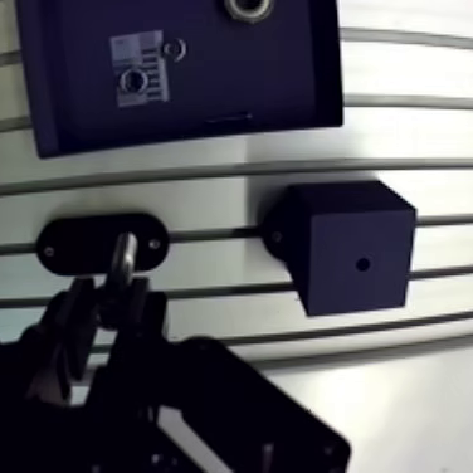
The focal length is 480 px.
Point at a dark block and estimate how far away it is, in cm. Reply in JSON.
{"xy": [340, 224], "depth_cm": 29.6}
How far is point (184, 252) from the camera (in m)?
0.378
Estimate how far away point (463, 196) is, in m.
0.364
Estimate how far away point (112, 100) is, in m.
0.322
